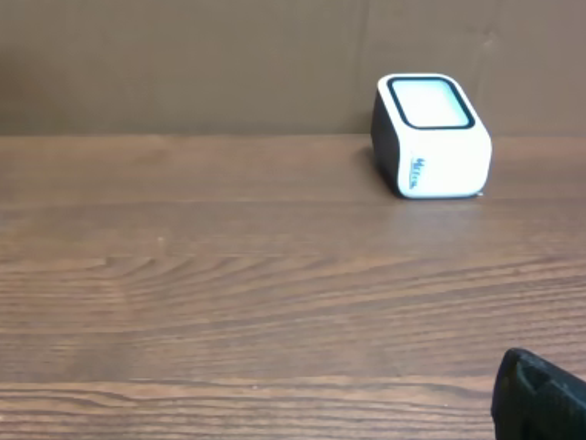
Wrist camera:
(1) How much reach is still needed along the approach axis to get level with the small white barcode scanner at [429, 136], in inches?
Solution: 14.7
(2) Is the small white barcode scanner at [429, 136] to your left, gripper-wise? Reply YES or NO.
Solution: NO
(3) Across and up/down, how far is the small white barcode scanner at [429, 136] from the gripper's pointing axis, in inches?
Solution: 7.6 to the right / 3.1 down
